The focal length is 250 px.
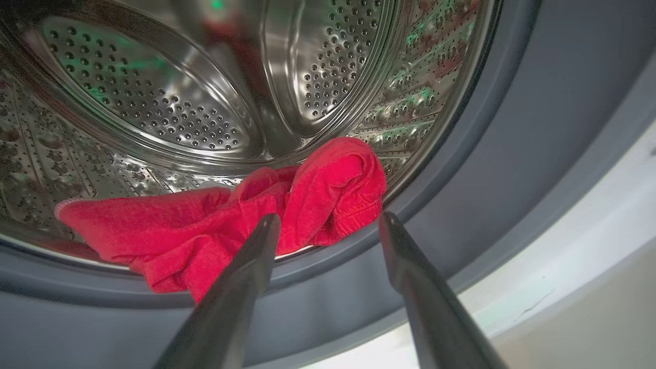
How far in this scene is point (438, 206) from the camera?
177 mm

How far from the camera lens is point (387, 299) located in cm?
16.8

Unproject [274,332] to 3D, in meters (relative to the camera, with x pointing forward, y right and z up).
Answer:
(0.170, -0.036, -0.093)

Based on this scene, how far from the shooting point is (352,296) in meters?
0.178

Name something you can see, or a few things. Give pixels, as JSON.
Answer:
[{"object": "gasket", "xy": [512, 128]}, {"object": "drum", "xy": [154, 103]}, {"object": "clothes", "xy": [307, 205]}]

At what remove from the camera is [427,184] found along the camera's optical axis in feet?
0.625

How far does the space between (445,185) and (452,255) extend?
0.177 ft

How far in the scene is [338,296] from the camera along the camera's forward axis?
0.596 ft

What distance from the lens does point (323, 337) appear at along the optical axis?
0.540ft

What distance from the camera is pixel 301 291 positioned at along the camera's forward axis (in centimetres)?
19.0

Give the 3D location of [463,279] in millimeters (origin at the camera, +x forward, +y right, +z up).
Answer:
(143, 77, -47)

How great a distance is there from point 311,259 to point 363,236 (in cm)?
4.5

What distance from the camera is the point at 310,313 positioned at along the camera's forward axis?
17.7 centimetres
